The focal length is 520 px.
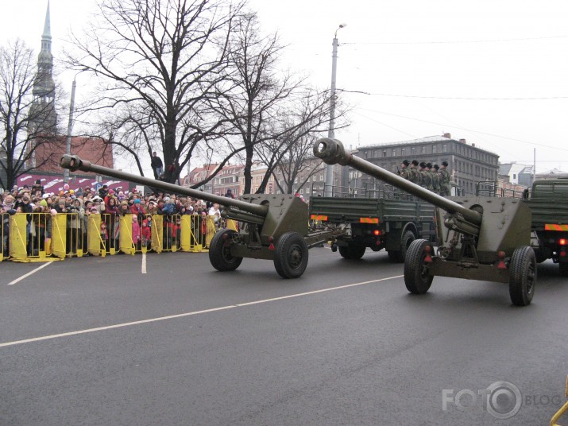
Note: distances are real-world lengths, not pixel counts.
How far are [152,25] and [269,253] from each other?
46.9 feet

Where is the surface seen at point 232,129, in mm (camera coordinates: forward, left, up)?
(22000, 2171, 3524)

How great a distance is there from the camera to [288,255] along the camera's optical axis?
10.5 m

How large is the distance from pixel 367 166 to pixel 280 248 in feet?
13.4

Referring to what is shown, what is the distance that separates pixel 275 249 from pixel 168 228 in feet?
22.6

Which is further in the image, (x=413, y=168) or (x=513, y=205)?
(x=413, y=168)

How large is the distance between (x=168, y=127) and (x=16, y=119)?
2064 centimetres

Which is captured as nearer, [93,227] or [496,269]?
[496,269]

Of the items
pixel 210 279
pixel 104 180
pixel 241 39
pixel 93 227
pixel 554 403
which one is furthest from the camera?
pixel 104 180

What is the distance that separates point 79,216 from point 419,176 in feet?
33.3

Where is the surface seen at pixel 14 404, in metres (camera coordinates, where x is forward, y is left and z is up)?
(3.84, 1.98, -1.40)

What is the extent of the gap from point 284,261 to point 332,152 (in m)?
4.67

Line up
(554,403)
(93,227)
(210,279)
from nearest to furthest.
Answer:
(554,403)
(210,279)
(93,227)

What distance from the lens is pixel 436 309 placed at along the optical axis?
7605mm

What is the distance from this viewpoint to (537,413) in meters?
3.87

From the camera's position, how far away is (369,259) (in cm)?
1491

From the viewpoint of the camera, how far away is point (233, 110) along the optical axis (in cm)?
2145

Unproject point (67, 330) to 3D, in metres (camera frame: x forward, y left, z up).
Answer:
(6.04, 2.49, -1.35)

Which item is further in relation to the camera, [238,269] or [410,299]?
[238,269]

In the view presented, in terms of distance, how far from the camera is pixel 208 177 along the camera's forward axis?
2261cm

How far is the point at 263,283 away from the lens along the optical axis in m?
9.86

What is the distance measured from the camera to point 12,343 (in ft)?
17.9

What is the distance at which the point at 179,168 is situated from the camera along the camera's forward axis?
71.6 feet
